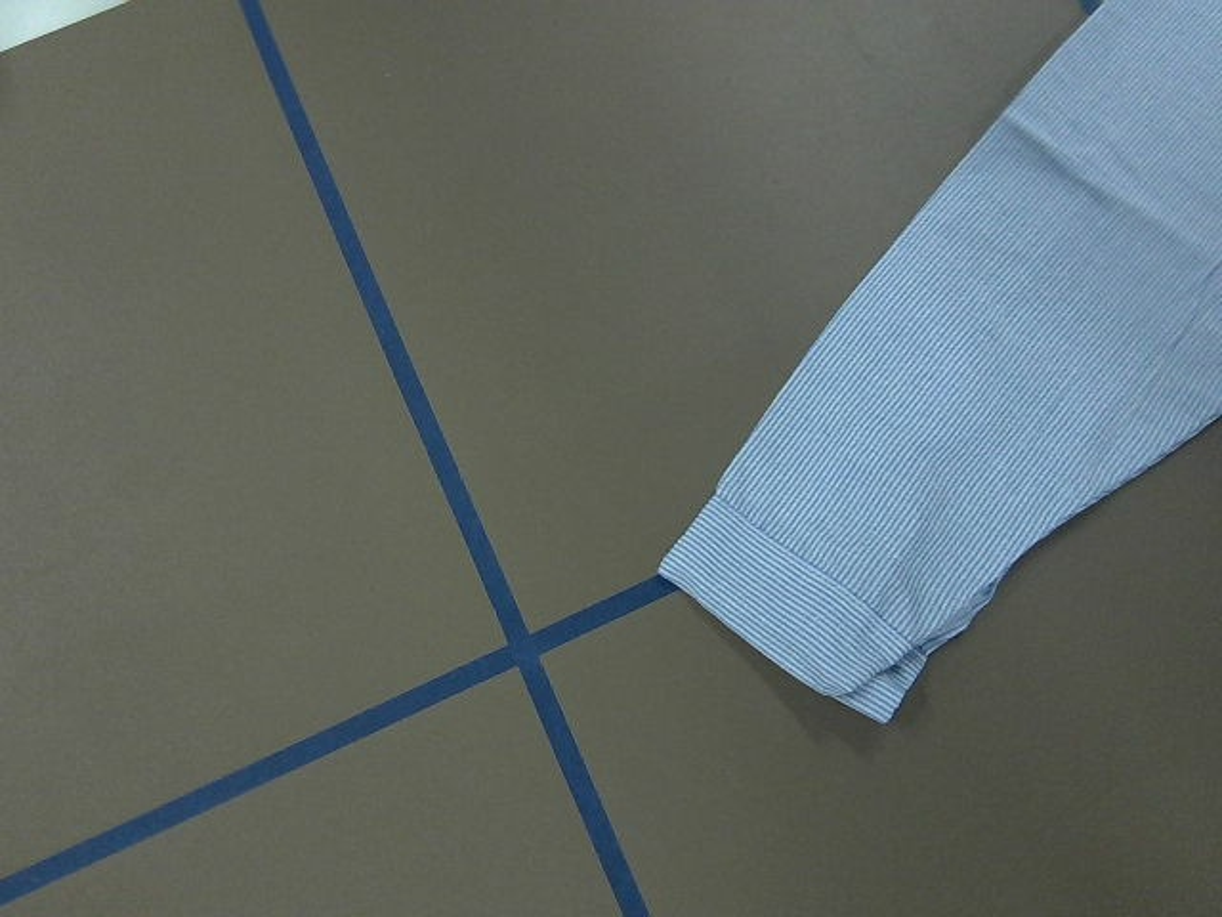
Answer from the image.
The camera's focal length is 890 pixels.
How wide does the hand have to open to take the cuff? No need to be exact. about 4 cm
